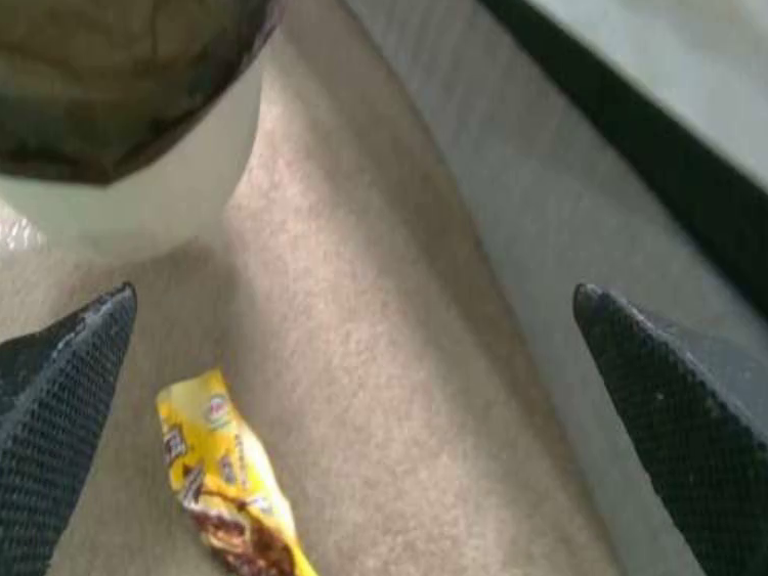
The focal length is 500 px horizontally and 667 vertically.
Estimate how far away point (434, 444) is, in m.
0.47
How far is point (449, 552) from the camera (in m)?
0.42
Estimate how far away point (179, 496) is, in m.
0.38
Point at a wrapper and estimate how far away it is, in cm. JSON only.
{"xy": [244, 497], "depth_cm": 40.3}
